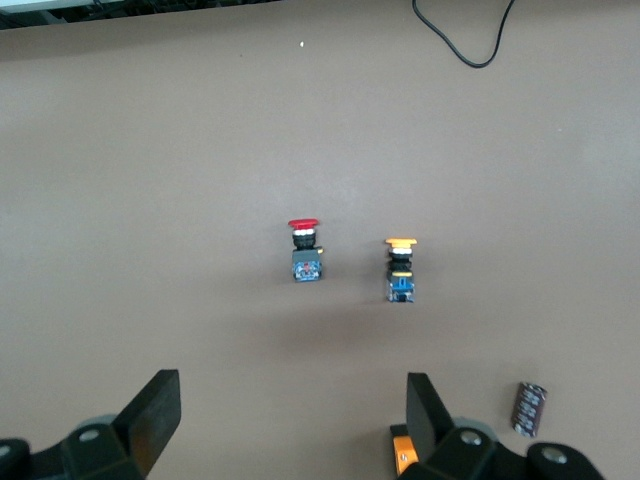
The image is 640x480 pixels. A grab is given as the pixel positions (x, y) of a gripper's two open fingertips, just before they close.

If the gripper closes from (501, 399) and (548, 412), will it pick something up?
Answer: Yes

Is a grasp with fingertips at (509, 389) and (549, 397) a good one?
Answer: Yes

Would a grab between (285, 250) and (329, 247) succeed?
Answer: Yes

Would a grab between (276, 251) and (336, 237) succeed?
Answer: Yes

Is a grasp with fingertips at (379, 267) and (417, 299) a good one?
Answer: Yes

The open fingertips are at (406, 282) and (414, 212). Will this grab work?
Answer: No

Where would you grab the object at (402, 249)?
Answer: [[379, 269], [417, 269]]

